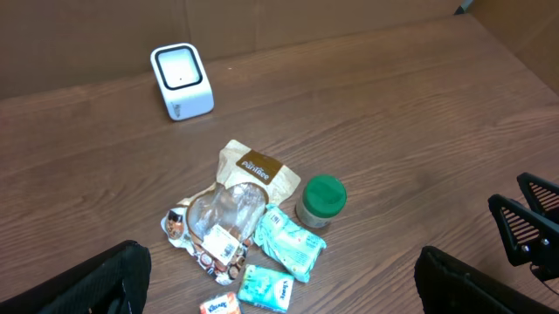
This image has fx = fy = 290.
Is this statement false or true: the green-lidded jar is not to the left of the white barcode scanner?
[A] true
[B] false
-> [A] true
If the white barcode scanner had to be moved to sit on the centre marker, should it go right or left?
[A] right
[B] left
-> [A] right
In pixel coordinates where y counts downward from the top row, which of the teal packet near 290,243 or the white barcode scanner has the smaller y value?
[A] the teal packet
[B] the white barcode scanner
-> [B] the white barcode scanner
